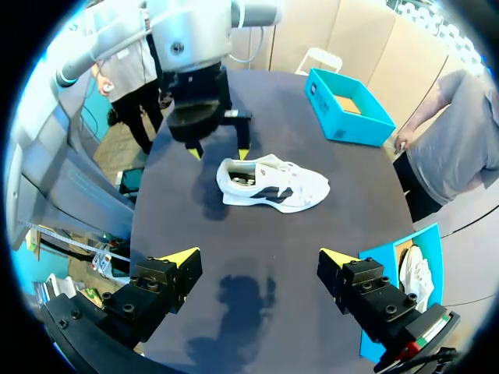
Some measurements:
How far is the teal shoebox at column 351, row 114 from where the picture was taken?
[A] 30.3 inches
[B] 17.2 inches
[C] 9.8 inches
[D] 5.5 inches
B
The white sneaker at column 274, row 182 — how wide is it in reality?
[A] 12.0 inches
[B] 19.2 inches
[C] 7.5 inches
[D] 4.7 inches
D
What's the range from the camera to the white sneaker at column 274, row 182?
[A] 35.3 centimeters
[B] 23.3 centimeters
A
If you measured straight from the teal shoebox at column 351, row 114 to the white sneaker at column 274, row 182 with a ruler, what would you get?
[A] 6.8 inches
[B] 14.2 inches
B
